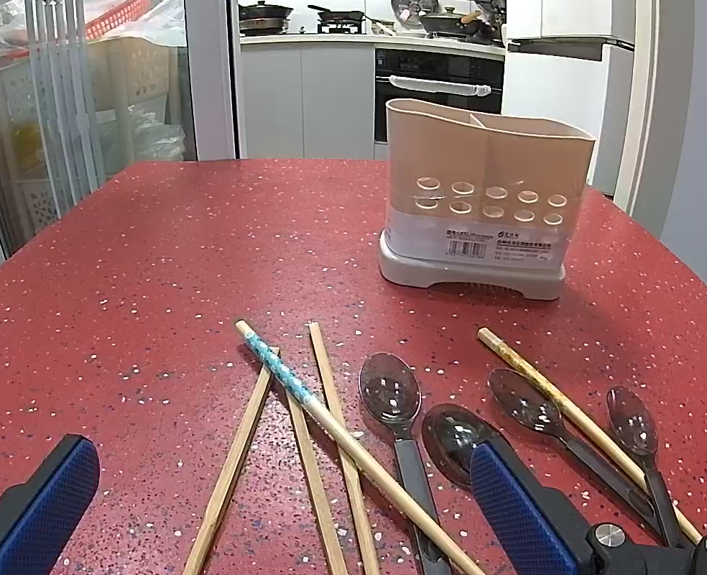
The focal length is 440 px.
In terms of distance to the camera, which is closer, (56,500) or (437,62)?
(56,500)

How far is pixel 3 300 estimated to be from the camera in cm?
29.5

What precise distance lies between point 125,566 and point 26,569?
0.346 feet

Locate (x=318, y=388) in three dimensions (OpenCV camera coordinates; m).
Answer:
(-0.018, 0.055, 0.239)

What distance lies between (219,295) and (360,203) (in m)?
0.233

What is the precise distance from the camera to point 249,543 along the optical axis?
0.156 meters

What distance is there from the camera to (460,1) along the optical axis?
2015 mm

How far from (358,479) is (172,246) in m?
0.291

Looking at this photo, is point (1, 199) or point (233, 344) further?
point (1, 199)

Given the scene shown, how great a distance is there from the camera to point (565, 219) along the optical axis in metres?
0.302

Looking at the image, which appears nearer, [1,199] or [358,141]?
[1,199]

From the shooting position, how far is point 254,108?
1989 mm

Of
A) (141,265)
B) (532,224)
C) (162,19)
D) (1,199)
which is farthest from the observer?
(1,199)

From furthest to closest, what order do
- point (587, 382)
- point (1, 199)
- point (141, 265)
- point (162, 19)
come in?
point (1, 199) → point (162, 19) → point (141, 265) → point (587, 382)

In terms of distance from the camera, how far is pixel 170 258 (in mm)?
363

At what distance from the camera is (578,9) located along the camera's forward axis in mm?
673

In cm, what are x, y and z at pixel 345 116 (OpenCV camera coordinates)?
(-1.6, -79.3, 196.3)

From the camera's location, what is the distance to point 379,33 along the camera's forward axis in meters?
1.954

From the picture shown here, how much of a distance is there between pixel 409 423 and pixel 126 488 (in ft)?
0.460

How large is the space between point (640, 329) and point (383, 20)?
2348mm

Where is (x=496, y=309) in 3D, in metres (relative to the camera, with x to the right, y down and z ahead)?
(0.107, 0.015, 0.319)

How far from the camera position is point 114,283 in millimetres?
324

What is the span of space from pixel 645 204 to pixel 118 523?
27.96 inches
